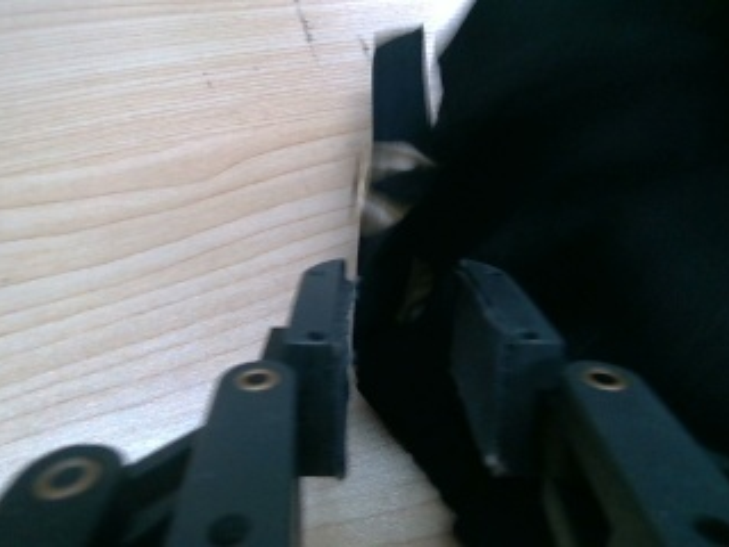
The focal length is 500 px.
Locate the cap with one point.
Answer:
(645, 172)

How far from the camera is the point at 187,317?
0.138m

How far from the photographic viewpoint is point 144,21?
19.8cm

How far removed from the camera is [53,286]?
139 mm

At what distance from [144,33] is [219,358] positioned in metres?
0.143

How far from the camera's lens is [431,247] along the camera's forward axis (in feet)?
0.390

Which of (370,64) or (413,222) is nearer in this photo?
(413,222)

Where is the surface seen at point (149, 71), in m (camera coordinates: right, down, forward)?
(-0.082, -0.076, 0.184)

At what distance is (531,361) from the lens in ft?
0.247

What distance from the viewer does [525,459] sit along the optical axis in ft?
0.253

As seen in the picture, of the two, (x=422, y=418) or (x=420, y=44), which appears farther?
(x=420, y=44)

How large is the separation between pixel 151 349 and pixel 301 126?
3.64 inches

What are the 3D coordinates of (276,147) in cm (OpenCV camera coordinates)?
(-3.1, -4.4, 17.1)

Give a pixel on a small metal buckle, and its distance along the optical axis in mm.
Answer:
[386, 188], 106 mm

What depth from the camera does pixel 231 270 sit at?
0.146 metres

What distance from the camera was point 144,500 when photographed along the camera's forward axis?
0.060 m

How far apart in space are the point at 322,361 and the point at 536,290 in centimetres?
6.7

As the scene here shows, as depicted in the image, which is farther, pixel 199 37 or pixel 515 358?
pixel 199 37

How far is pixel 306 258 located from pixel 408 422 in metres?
0.063
